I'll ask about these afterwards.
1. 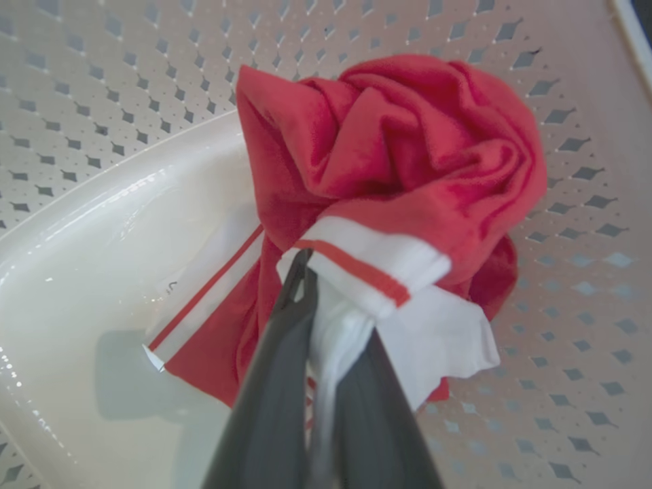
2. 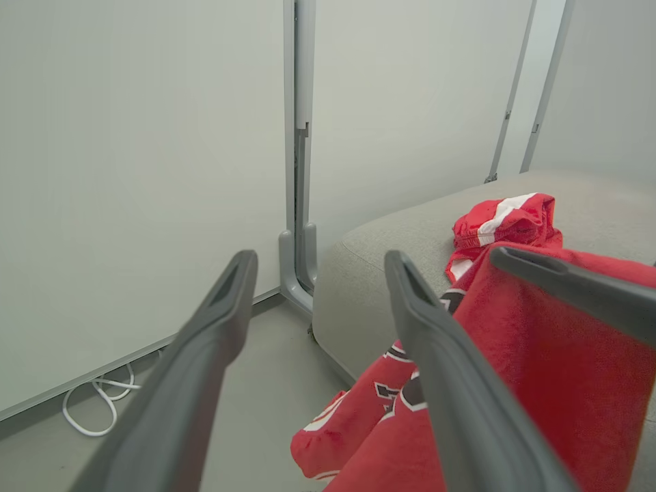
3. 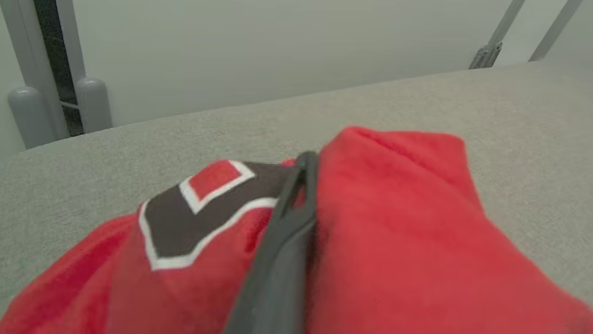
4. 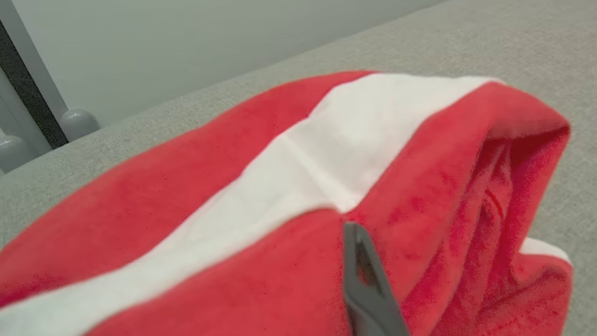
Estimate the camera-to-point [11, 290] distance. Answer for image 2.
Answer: 0.509 meters
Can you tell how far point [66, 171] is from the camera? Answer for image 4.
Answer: 0.278 meters
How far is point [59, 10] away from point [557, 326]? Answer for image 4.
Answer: 0.526 meters
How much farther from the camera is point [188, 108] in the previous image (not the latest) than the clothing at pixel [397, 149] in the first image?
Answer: 0.545 meters
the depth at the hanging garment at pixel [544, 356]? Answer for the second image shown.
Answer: 0.149 meters
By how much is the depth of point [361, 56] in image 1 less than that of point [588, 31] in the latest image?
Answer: 0.168 meters
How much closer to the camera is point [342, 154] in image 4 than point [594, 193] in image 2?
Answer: 0.657 meters
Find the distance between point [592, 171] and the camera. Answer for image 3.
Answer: 0.375 meters
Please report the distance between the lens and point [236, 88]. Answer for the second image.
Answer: 0.624 meters
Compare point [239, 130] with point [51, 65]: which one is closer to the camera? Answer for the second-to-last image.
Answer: Point [239, 130]
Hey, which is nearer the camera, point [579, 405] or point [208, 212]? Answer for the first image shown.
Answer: Point [579, 405]
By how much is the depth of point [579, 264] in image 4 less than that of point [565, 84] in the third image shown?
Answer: 0.419 meters
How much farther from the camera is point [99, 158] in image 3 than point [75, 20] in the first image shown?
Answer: 0.229 meters
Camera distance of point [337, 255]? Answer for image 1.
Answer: 0.082 meters
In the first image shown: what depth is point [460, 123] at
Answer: 0.093 meters
